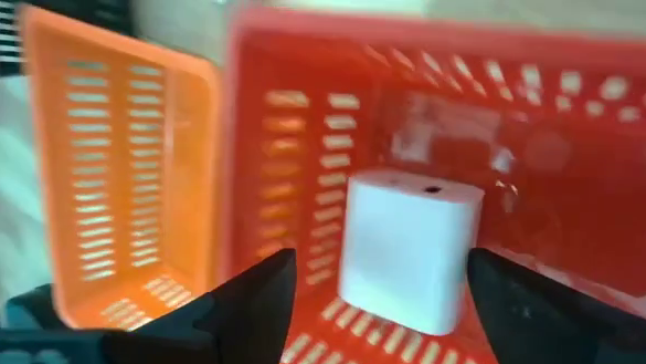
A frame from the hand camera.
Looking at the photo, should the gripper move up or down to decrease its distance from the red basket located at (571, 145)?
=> Up.
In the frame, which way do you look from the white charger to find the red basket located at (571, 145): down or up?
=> Up.
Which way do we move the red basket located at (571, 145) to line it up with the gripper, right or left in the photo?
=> Left.
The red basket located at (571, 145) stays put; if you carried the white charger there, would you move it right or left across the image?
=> Right.
